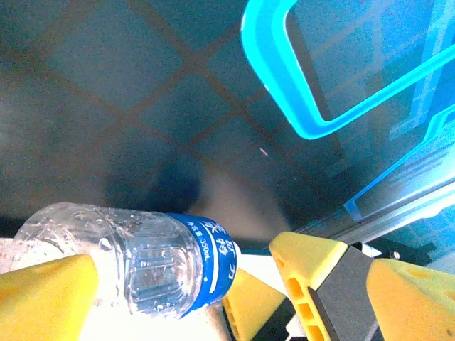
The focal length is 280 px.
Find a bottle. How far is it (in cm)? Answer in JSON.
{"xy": [166, 266], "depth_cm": 13.8}
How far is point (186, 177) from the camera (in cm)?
16.7
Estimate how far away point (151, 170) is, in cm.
14.7
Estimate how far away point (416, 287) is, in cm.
6.9
